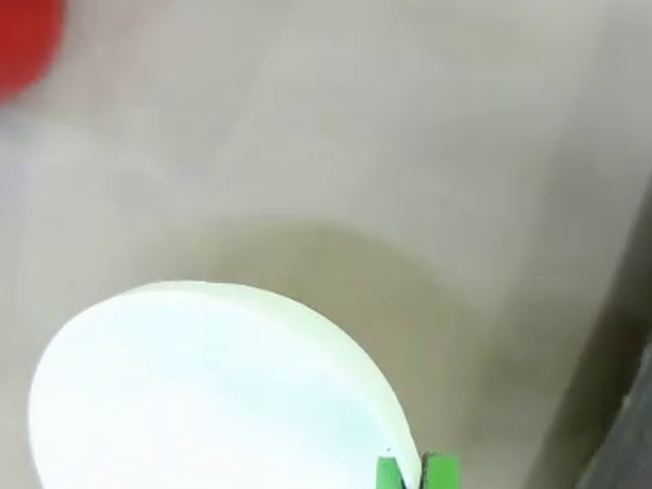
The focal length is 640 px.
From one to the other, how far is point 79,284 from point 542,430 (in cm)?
18.0

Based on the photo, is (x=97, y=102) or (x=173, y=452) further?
(x=97, y=102)

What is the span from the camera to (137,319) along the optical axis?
6.25 inches

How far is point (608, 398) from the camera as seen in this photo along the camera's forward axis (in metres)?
0.199

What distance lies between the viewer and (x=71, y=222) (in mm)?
227

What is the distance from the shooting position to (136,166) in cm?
21.5

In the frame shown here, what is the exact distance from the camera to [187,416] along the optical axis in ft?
0.548

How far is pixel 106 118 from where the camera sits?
212mm

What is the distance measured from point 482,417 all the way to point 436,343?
1.28 inches

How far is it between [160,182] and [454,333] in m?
0.111

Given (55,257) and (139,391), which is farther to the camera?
(55,257)

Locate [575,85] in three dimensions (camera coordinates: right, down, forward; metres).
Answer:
(0.072, -0.048, 0.175)

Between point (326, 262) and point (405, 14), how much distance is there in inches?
3.24

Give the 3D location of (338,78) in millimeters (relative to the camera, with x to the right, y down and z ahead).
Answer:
(3, -51, 191)

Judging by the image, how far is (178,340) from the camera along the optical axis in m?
0.159

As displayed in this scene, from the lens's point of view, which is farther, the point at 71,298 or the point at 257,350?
the point at 71,298

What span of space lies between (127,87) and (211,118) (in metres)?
0.033

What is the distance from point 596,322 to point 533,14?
0.099 metres

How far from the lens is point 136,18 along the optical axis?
19.9 centimetres

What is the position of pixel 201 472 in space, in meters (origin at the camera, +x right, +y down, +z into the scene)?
(-0.037, 0.063, 0.171)

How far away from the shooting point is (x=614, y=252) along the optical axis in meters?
0.185
